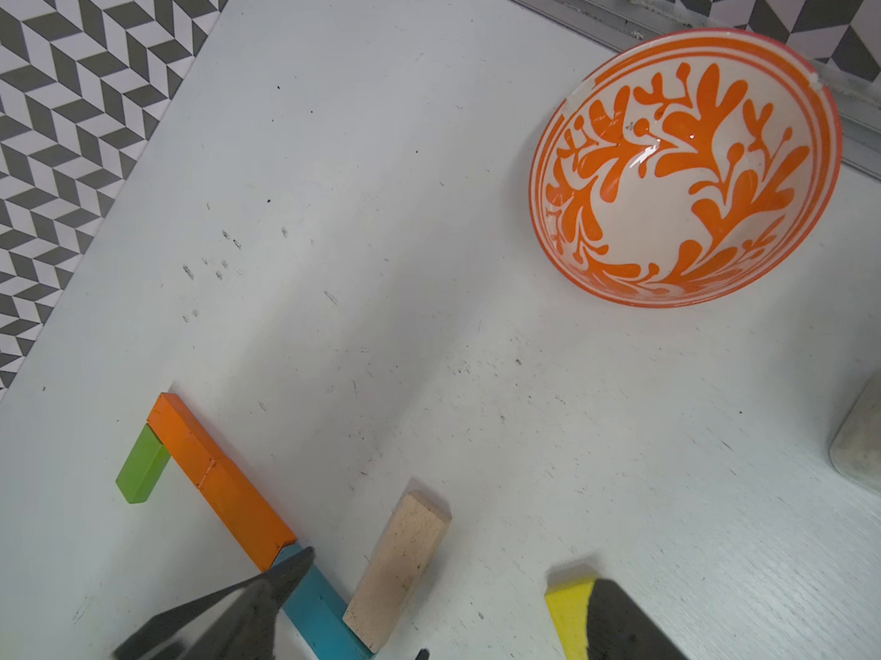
Is the green block at 142,464 on the gripper's right or left side? Answer: left
Q: how far are the fingertips from the orange block at 217,479 in inches? Answer: 10
Tell me whether the teal block at 320,610 is left or right of the end effector. Answer: left
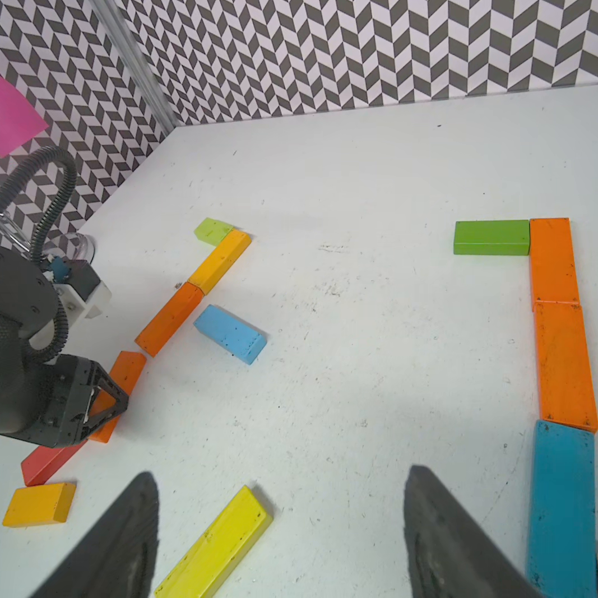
Is the yellow block at 219,542 on the gripper's right or left side? Answer: left
Q: how far are the fingertips from the red block at 50,461 in inches? Answer: 14
Tell me whether the amber block at 219,260 is left or right of the end effector. Answer: left
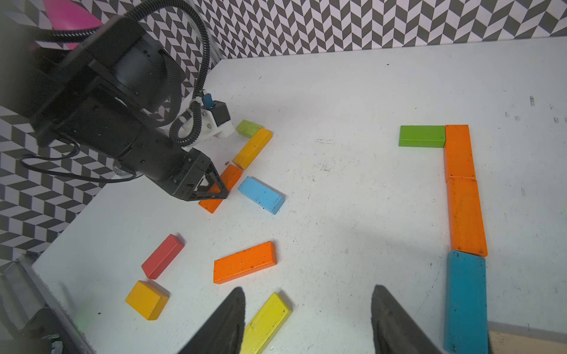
Is the green head block at 421,135 on the gripper's right or left side? Answer: right
Q: how far are the fingertips from the pale green block at 248,128 in inches? Answer: 15
Tell me whether the teal block at 466,300 is left or right of the end effector. Answer: right
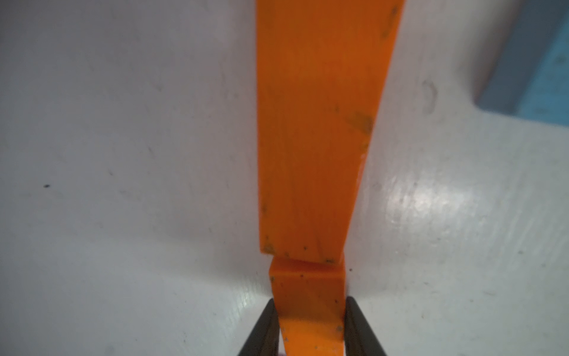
Is the light blue wooden block at 538,61 on the gripper's right or left side? Answer: right
